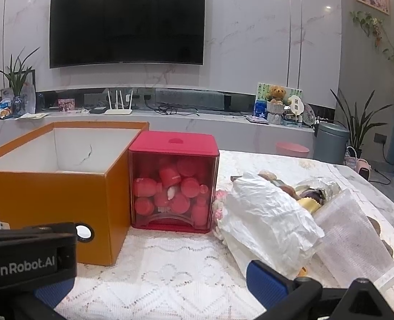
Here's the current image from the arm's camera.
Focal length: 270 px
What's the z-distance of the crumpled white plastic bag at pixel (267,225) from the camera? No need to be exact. It's 27 cm away.
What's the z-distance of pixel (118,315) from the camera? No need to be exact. It's 22 cm away.
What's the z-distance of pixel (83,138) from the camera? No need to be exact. It's 51 cm away.
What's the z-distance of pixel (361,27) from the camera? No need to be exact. It's 182 cm away.
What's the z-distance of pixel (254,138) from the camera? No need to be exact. It's 185 cm away.
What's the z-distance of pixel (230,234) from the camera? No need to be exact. It's 29 cm away.
